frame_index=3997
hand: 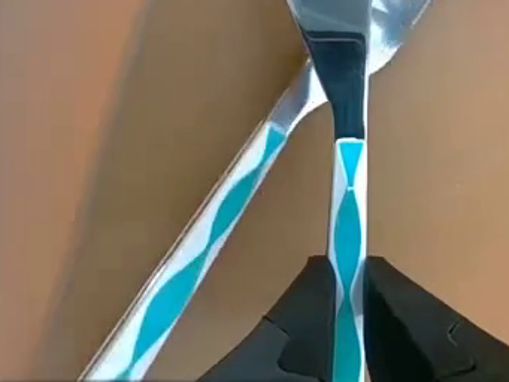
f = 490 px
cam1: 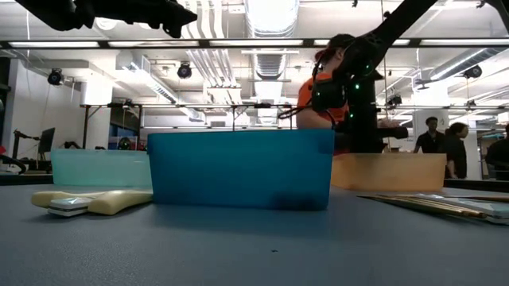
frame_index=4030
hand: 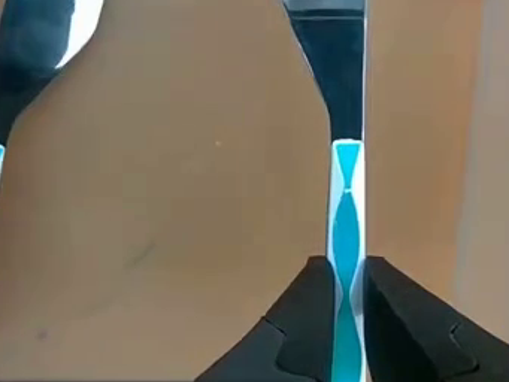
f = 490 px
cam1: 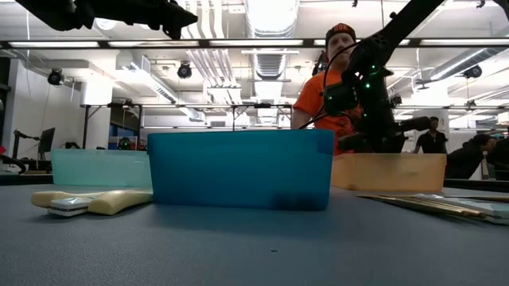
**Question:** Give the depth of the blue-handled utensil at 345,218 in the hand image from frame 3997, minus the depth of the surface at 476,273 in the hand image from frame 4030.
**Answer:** -5.3 centimeters

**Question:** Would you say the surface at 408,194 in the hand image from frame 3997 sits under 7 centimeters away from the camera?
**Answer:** no

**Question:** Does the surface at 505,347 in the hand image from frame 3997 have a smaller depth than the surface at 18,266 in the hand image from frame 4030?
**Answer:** yes

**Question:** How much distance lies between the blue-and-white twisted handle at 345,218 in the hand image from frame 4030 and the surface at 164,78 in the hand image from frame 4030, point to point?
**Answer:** approximately 6.2 centimeters

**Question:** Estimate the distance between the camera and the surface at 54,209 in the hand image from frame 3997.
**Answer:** approximately 13.9 centimeters

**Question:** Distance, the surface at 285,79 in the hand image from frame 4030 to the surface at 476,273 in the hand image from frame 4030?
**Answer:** approximately 9.0 centimeters

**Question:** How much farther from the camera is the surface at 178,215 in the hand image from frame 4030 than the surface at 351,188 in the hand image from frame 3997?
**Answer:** 3.7 centimeters

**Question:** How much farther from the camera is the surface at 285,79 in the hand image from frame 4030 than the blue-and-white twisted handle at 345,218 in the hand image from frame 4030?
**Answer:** approximately 3.2 centimeters

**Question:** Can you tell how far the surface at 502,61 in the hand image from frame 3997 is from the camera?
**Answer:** approximately 13.5 centimeters

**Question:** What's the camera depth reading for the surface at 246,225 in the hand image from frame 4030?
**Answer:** approximately 14.4 centimeters

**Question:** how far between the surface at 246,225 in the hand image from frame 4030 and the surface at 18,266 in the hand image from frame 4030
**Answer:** approximately 6.1 centimeters

